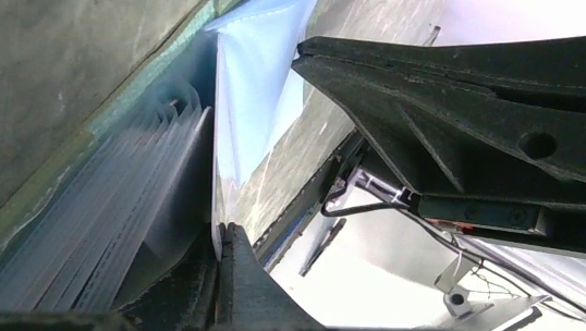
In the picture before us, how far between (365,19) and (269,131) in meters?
0.120

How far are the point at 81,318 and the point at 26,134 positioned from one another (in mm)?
61

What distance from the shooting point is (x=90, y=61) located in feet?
0.285

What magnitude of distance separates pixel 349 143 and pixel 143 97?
384mm

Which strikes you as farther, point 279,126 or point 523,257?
point 523,257

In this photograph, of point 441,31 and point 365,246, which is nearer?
point 441,31

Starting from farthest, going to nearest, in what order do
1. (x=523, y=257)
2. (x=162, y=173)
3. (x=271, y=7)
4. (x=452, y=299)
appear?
(x=452, y=299)
(x=523, y=257)
(x=271, y=7)
(x=162, y=173)

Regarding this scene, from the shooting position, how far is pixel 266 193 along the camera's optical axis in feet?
0.925

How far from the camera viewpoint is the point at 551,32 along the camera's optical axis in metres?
0.679

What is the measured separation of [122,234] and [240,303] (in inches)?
1.18

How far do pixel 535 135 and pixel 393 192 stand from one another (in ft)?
1.399

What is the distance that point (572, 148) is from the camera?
0.139 m

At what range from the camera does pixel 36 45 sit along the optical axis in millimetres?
73

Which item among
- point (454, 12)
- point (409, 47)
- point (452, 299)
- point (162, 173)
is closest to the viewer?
point (162, 173)

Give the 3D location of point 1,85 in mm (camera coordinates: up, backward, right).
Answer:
(13, -71, -47)

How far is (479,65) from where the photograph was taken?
153 mm

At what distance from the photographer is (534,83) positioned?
5.81 inches

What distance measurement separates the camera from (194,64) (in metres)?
0.119

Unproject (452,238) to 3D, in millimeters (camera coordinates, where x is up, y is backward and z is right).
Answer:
(-134, -881, 286)

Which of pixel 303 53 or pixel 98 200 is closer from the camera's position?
pixel 98 200

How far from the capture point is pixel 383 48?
0.527ft

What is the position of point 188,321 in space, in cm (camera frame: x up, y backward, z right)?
(-2.5, -7.3, -1.7)

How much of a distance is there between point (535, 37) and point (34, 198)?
73.7cm
